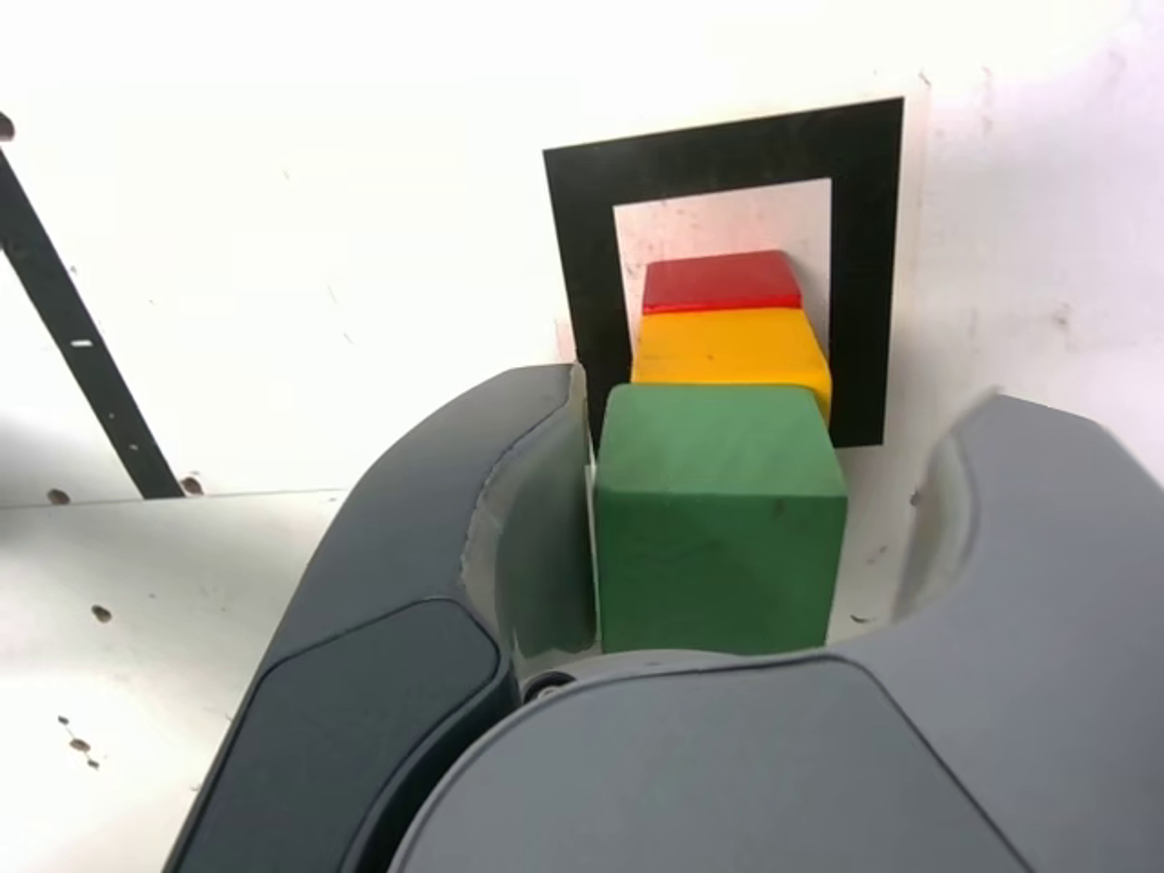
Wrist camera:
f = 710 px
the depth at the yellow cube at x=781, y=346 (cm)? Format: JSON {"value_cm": 15.6}
